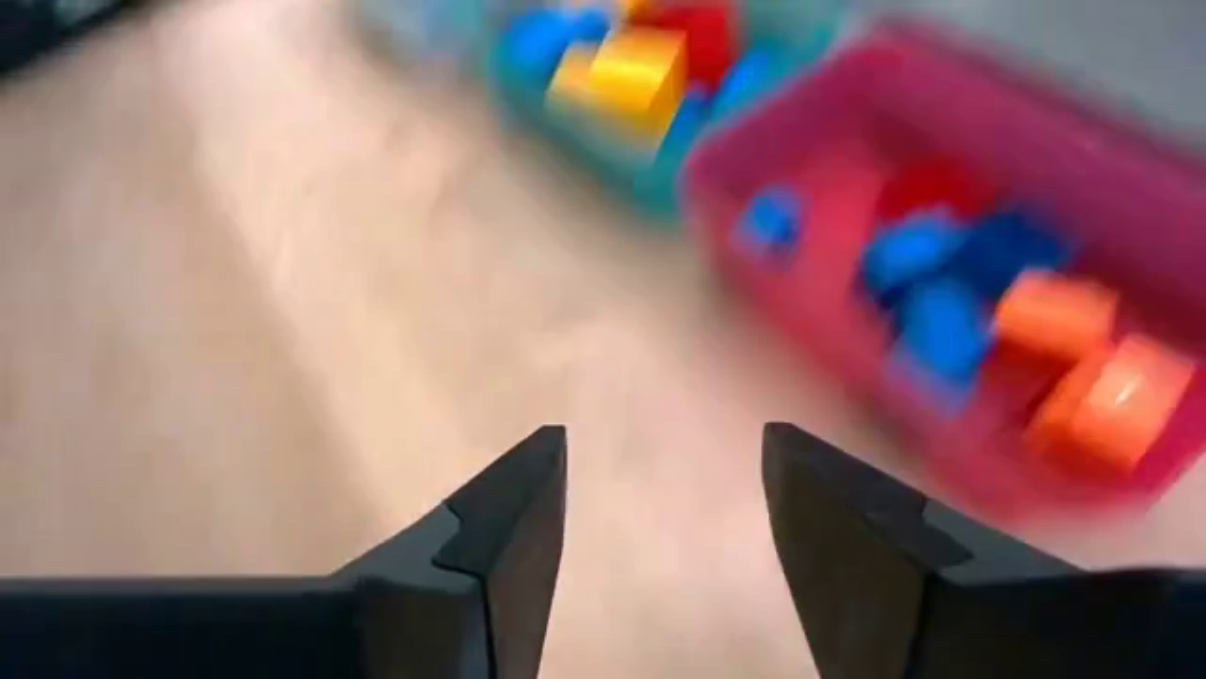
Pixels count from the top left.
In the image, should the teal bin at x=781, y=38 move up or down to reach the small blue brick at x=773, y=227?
Down.
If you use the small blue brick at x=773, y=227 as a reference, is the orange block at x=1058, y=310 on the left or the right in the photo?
Right.
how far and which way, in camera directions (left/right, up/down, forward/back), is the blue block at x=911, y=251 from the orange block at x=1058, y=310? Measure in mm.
36 mm left, then 25 mm up, then 33 mm forward.
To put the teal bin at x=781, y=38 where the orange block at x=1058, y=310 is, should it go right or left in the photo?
Right.
